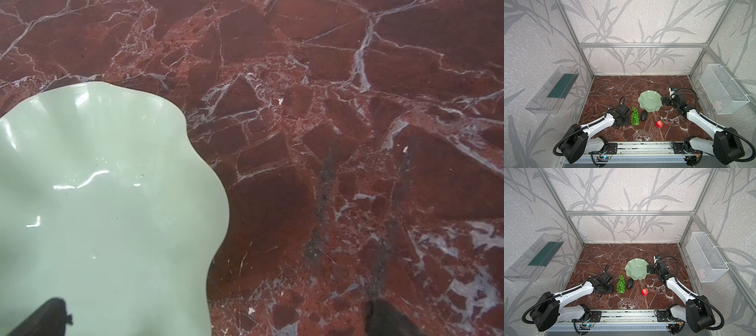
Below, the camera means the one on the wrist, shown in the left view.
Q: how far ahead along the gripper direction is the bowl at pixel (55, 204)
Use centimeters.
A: 14.8 cm
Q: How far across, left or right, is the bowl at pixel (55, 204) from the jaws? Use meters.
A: left by 0.132 m
